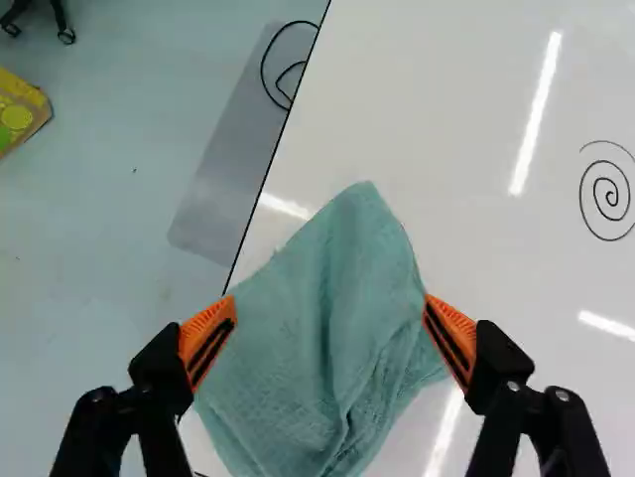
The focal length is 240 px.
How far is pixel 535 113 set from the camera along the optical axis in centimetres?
23.2

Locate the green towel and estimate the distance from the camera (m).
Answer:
(328,347), 0.183 m

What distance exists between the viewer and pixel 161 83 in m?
1.087

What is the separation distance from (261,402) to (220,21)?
1605 mm

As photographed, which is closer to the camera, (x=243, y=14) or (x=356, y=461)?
(x=356, y=461)

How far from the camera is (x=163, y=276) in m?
1.002

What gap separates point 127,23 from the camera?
1.127 meters

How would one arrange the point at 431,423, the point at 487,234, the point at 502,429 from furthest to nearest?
1. the point at 487,234
2. the point at 431,423
3. the point at 502,429

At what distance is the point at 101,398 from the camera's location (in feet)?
0.324

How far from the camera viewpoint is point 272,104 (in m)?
1.065

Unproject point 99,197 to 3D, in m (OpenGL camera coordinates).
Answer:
(-1.013, 0.232, -1.033)

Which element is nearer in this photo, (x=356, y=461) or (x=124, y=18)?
(x=356, y=461)

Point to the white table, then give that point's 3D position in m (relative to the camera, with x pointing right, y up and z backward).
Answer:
(437, 108), at (0.107, 0.137, -0.230)

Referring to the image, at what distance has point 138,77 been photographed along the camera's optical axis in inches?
43.04

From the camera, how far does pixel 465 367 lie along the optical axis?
0.409 ft

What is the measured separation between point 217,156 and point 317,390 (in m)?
1.120

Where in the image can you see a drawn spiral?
(611, 194)

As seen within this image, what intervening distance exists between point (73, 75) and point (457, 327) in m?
1.870

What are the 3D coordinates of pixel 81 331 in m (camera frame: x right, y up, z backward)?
(-1.036, -0.345, -0.974)

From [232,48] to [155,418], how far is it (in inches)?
58.26
